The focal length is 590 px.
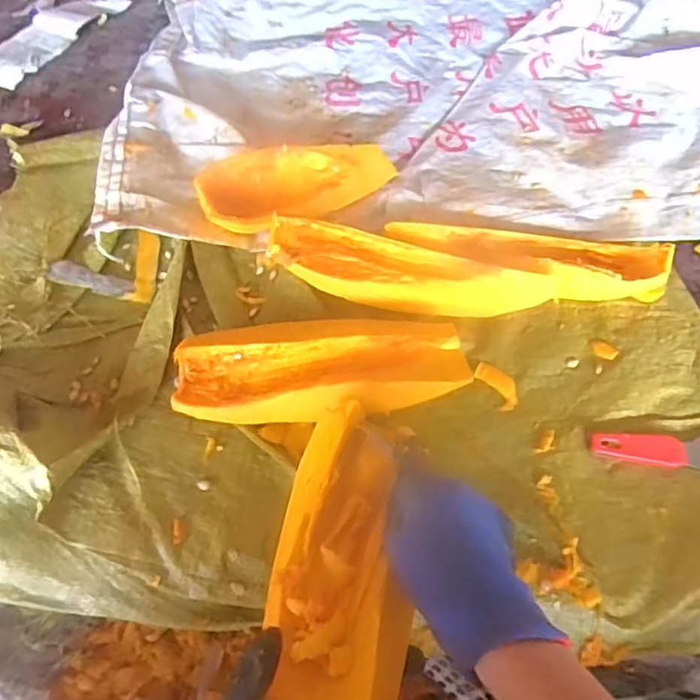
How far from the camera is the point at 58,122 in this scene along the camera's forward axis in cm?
76.5

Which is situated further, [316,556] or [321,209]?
[321,209]

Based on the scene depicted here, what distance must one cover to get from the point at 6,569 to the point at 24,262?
32.5cm

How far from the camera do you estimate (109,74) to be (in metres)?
0.849

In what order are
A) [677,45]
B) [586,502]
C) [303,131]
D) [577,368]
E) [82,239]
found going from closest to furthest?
[586,502]
[577,368]
[82,239]
[303,131]
[677,45]

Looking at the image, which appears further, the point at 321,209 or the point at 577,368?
the point at 321,209

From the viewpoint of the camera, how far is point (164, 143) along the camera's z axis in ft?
2.377

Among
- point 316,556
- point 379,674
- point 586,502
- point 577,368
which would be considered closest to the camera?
point 379,674

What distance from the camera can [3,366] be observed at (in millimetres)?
543

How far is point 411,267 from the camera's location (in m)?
0.609

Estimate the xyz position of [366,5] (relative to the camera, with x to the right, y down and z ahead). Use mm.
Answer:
(27, -542, 926)

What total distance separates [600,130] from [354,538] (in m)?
0.652

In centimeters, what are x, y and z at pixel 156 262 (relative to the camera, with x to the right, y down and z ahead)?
(-21.1, -9.6, 64.3)

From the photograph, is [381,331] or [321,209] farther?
[321,209]

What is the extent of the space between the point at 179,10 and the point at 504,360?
2.314 ft

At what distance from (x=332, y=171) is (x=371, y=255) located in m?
0.138

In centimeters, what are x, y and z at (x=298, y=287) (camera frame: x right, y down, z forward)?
(-5.4, -6.5, 61.2)

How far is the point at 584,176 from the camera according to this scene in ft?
2.341

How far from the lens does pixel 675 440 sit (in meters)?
0.541

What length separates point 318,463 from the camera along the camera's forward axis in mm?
471

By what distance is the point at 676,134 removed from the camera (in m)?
0.788

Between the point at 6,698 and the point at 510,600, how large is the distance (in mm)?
527

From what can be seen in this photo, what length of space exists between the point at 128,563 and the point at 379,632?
0.218 metres
